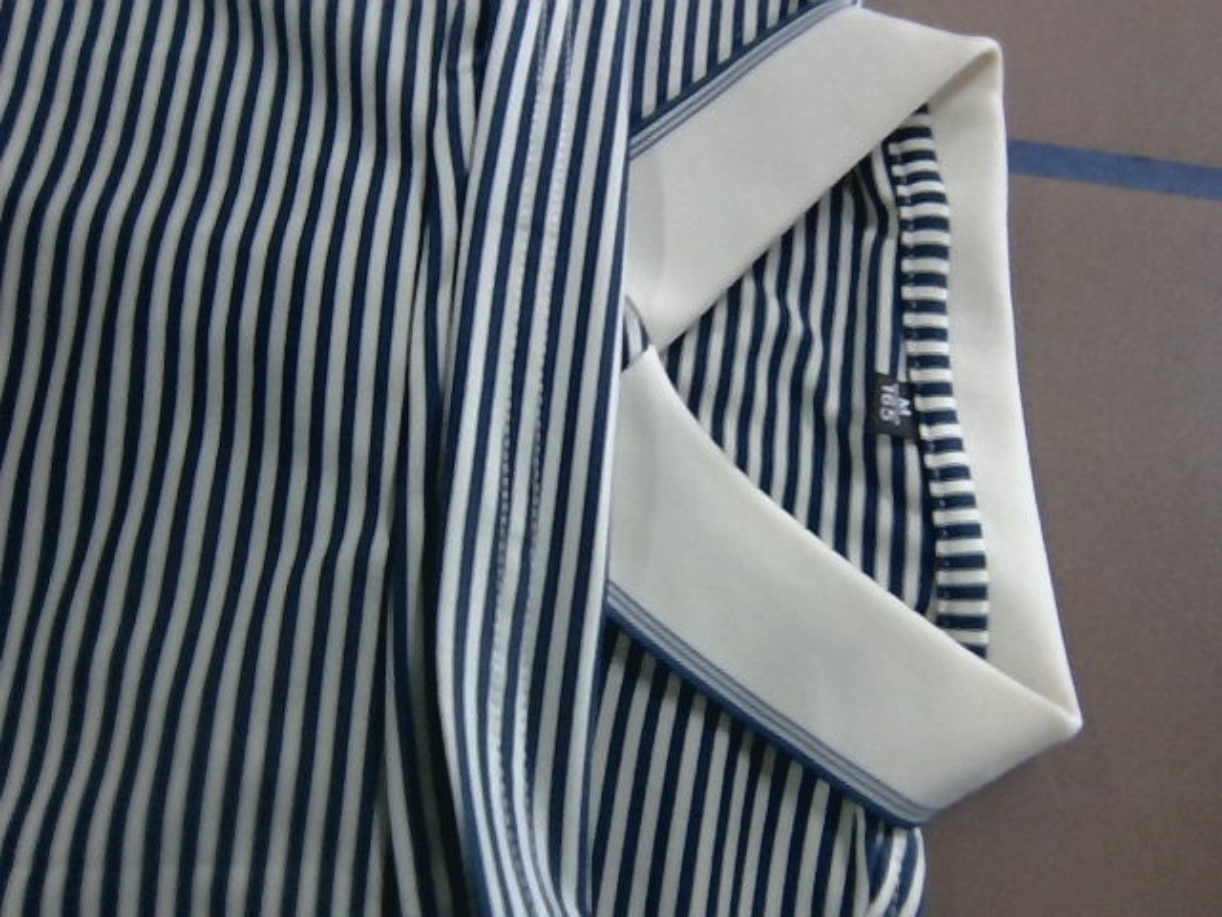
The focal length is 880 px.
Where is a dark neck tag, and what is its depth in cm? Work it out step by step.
Position in the image: (892, 419)
Edge pixels: (891, 433), (894, 376)
Apparent size = √((894 − 891)² + (433 − 376)²) = 57 px
Real size ≈ 1.4 cm
Distance from the camera = focal length × real size ÷ apparent size = 880 × 1.4 ÷ 57 = 21.6 cm
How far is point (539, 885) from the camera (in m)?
0.164
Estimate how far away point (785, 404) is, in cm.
20.2
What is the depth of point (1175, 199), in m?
0.240
